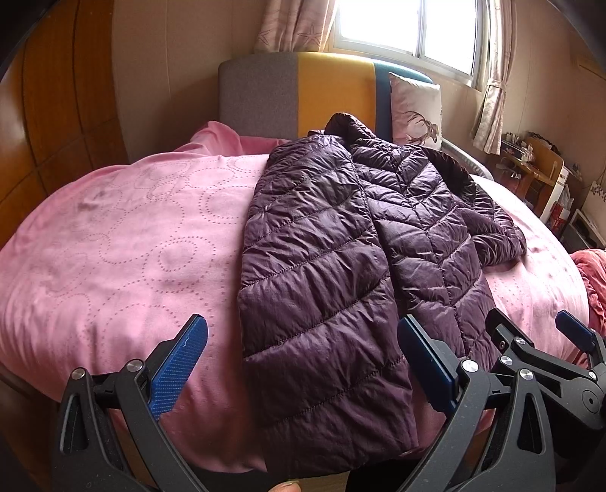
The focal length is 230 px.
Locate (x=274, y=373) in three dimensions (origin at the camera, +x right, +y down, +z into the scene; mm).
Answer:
(-21, 87, 152)

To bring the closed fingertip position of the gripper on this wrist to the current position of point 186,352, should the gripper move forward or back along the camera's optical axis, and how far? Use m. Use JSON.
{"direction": "back", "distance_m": 0.043}

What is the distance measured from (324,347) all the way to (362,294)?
0.192 feet

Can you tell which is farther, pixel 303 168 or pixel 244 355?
pixel 303 168

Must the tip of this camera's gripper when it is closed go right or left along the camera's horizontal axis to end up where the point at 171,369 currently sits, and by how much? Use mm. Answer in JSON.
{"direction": "left", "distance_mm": 52}

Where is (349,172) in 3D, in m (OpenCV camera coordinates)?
(0.063, -0.111, 0.307)

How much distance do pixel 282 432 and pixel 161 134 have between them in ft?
5.19

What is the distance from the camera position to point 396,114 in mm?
933

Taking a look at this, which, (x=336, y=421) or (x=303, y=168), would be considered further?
(x=303, y=168)

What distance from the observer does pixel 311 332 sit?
0.17 meters

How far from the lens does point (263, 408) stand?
14.3 cm

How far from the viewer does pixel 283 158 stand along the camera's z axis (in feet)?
1.25

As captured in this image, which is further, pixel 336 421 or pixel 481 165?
pixel 481 165

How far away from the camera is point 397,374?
14.8 centimetres

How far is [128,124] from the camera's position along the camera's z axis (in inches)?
40.24

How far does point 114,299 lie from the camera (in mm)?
207

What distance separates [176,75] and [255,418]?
61.10 inches

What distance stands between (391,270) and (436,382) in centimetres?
17.5

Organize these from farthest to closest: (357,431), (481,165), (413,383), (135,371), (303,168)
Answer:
(481,165) > (303,168) > (413,383) > (357,431) > (135,371)

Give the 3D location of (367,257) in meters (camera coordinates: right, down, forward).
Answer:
(0.057, 0.004, 0.205)

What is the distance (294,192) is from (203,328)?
0.689 ft

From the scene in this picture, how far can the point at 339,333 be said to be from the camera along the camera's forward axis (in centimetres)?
16.4

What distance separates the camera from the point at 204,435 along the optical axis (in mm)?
135

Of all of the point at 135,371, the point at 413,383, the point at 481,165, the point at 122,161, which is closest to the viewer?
the point at 135,371

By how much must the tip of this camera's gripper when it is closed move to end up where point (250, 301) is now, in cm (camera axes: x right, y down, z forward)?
(-4.3, 0.5, 5.2)

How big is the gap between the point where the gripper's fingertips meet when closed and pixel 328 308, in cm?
5.6

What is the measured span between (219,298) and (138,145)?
154.8 cm
